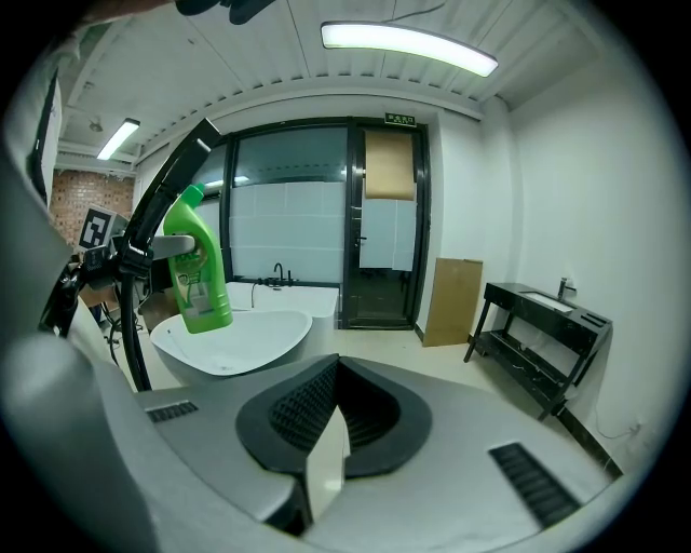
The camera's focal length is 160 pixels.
How far from the camera would you say the spot at 395,234 is? A rough figure will do. Tell me briefly.
Maybe 6ft.
Estimate how far the spot at 296,226 lies from the spot at 272,225 in the physical scene. A rough figure will do. Tell me briefly.
I'd say 1ft.
The spot at 296,226 is less than 2.9ft from camera, true? Answer yes or no.
No
In this image, is the spot at 360,348 over 4ft away from the camera? Answer yes or no.
Yes
